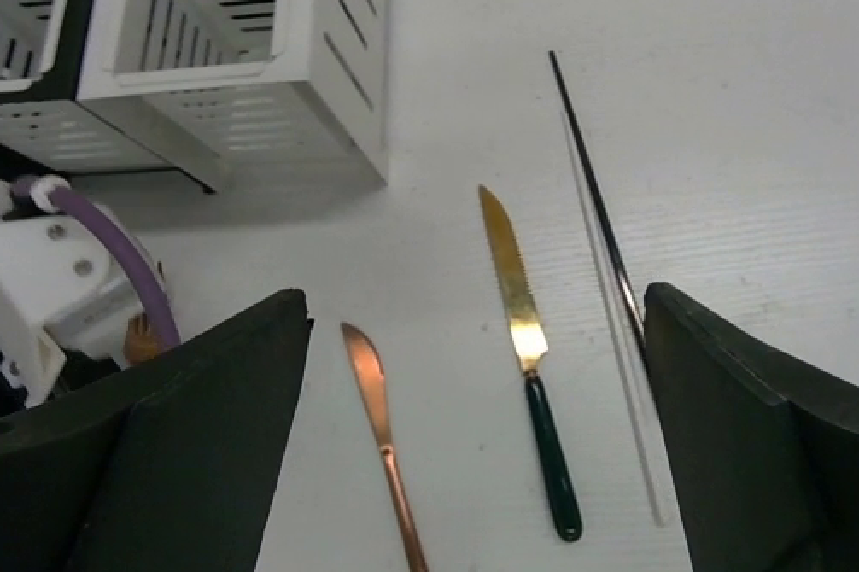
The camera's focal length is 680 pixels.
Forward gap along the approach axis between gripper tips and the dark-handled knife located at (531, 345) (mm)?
100 millimetres.

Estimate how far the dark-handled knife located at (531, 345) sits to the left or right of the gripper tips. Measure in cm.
Right 2.4 centimetres.

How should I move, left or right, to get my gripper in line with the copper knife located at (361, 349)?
Left.

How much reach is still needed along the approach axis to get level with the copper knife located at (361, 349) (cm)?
10.4 centimetres.

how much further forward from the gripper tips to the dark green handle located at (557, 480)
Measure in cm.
3.4 centimetres.

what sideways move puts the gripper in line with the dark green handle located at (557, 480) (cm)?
Right 3.5 centimetres.

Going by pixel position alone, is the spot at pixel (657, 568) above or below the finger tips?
Below.

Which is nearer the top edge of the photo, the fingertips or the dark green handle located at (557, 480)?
The fingertips.

